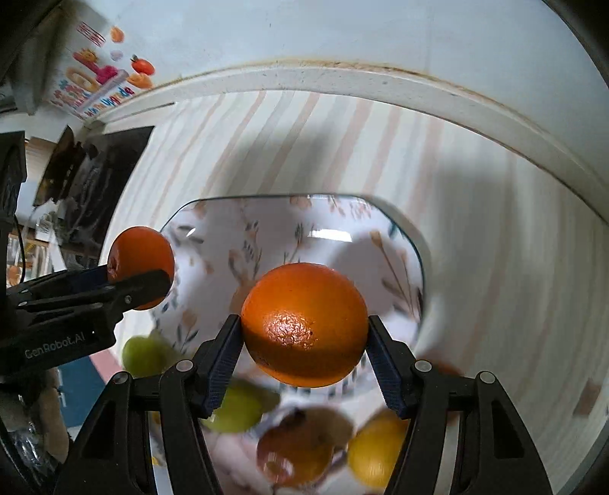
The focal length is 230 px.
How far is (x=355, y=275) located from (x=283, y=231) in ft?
0.239

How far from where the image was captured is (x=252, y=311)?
0.317ft

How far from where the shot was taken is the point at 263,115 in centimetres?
25.3

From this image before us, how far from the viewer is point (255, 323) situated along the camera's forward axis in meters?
0.094

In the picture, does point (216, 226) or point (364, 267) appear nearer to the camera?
point (364, 267)

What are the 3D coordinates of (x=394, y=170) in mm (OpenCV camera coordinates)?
(85, -82, 196)

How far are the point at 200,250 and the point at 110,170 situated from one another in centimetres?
36.8

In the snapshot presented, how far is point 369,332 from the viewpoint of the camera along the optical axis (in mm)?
99

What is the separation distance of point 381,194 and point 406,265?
0.236 ft

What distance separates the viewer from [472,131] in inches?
6.86

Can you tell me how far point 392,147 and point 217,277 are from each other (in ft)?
0.702

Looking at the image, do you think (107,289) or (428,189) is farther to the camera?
(428,189)

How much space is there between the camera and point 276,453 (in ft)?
0.437

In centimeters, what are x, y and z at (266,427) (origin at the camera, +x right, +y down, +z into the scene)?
(-3.6, 16.8, 18.9)

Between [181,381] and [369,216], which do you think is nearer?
[181,381]

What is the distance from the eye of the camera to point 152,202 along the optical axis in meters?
0.288

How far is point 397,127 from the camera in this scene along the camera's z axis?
20.1cm
